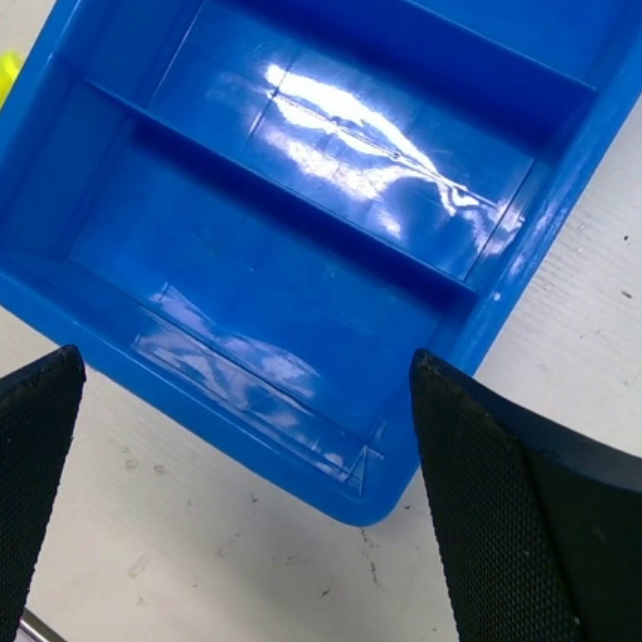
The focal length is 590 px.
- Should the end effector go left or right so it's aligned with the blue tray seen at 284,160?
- Relative to the gripper, the blue tray seen at 284,160 is on the right.
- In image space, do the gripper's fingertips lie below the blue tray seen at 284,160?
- Yes.
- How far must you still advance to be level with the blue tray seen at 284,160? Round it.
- The blue tray seen at 284,160 lies ahead of the gripper tips, along the gripper axis, by 0.15 m.
